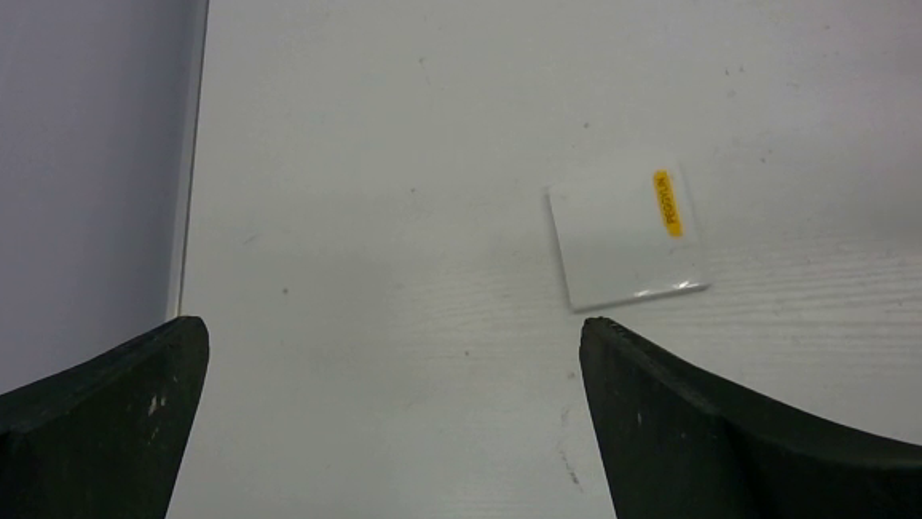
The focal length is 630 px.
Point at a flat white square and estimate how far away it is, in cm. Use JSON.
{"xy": [627, 245], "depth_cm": 34.9}
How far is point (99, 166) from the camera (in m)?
0.435
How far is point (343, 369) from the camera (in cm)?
39.0
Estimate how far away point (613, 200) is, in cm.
35.8
